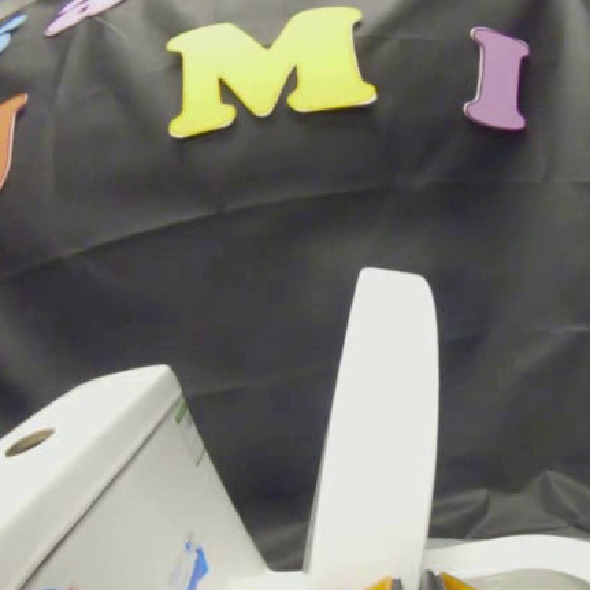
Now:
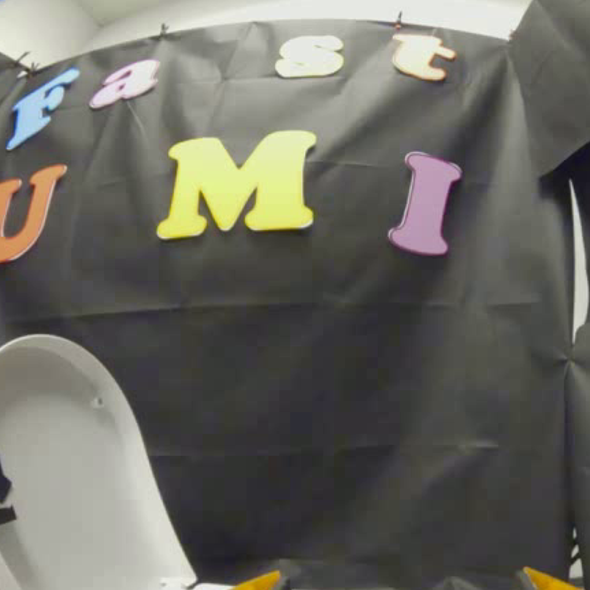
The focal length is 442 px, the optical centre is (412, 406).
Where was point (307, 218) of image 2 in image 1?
[368, 93]
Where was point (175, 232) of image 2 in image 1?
[195, 127]
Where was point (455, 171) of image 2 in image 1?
[523, 48]
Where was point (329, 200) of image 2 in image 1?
[389, 75]
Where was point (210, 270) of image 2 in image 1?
[248, 165]
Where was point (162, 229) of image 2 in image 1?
[175, 127]
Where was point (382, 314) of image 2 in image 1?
[465, 195]
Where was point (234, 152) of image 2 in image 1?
[256, 34]
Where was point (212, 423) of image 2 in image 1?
[278, 341]
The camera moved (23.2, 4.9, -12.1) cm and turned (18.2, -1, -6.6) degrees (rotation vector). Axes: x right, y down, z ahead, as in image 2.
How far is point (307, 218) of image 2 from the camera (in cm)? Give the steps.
In image 1: (368, 93)
Lens distortion: too large to triangulate
Estimated depth ≈ 92.8 cm
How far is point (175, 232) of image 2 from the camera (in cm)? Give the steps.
In image 1: (195, 127)
Lens distortion: too large to triangulate
Estimated depth ≈ 87.0 cm
